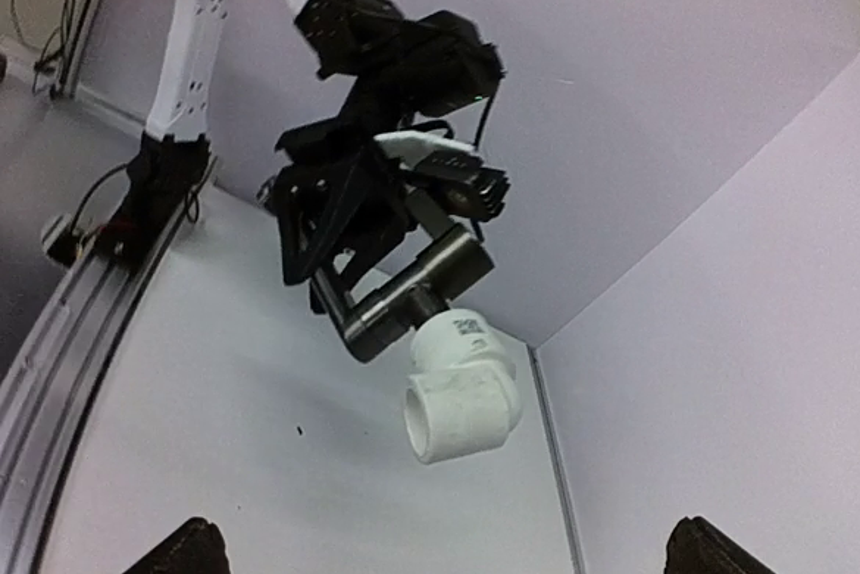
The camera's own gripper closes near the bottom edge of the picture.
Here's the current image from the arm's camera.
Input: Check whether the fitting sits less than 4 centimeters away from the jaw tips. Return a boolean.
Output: False
